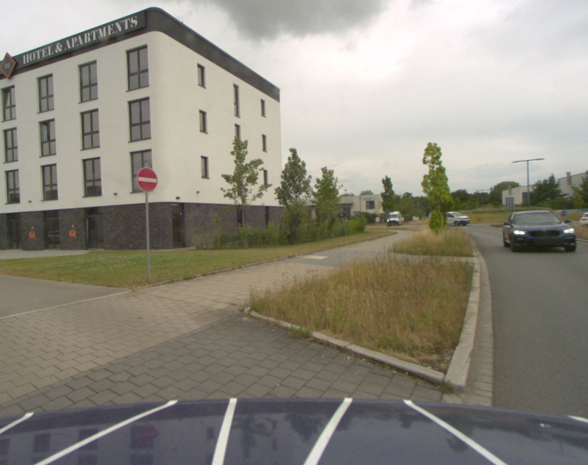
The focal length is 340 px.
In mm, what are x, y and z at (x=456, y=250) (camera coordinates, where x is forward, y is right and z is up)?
(14592, 6035, -706)

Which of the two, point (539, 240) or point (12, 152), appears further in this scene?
point (12, 152)

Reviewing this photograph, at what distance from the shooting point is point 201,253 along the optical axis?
53.8 ft

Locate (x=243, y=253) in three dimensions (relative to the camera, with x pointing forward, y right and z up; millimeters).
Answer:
(15741, -2533, -978)

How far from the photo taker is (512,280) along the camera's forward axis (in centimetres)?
968

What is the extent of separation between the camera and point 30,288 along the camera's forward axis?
317 inches

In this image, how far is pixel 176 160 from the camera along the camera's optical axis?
20.1m

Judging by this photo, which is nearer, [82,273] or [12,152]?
[82,273]

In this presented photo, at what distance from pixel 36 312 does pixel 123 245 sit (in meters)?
15.8

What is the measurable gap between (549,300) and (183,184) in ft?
59.9

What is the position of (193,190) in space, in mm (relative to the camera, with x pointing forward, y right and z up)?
(21578, -6812, 2748)

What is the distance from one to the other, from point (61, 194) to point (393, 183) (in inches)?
1697

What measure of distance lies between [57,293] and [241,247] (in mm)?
10729

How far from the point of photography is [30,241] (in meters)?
22.0

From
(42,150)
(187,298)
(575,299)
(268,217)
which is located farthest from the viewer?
(268,217)

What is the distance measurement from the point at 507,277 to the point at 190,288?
8308 mm

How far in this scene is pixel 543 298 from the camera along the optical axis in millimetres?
7639

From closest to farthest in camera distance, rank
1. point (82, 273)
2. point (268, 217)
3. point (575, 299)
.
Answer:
point (575, 299) < point (82, 273) < point (268, 217)

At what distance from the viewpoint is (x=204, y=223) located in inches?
887

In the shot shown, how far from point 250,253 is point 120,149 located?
11.5 meters

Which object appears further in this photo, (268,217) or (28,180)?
(268,217)

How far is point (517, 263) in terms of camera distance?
521 inches

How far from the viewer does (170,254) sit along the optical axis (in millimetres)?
16618
